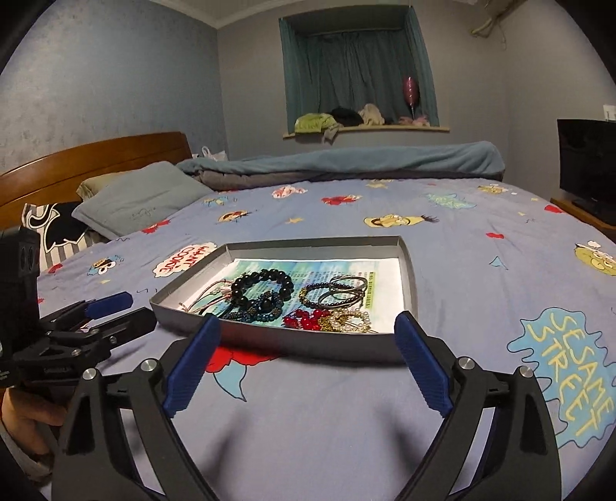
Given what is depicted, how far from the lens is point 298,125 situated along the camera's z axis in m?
2.059

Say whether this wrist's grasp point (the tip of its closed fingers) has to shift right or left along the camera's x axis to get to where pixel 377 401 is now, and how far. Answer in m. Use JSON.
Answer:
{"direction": "right", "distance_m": 0.049}

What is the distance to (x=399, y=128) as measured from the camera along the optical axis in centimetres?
187.0

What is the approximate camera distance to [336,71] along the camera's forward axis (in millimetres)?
2212

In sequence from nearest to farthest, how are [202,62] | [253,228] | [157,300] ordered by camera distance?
[157,300]
[253,228]
[202,62]

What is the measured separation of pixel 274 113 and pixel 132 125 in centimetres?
139.2

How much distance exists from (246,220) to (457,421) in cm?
67.2

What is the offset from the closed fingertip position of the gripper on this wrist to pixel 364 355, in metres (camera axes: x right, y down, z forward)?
(0.044, 0.043, 0.038)

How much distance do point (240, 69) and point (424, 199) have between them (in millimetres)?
2459

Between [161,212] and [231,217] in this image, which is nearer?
[231,217]

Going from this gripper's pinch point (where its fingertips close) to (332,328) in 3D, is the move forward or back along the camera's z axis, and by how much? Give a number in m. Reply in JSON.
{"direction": "forward", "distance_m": 0.087}

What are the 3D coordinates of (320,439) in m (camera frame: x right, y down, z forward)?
(0.010, 0.118, 0.117)

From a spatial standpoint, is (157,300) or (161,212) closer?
(157,300)

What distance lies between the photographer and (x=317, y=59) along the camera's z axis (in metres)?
2.164

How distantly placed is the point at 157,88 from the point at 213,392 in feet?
7.001

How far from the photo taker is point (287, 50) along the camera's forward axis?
176.1 centimetres

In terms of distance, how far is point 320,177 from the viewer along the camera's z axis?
3.673ft

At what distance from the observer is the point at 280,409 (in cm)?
14.3

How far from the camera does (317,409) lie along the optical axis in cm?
14.0

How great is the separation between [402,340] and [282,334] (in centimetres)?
10.7

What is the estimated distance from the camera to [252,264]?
1.251 ft

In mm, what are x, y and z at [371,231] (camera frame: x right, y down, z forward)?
(127, -41, 444)

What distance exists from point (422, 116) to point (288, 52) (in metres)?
1.538

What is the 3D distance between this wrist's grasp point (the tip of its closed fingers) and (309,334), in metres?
0.050

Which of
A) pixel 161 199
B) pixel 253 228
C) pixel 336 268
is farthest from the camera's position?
pixel 161 199

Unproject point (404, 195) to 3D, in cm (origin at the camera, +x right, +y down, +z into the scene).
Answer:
(30.6, -17.7, 67.7)

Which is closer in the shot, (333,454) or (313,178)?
(333,454)
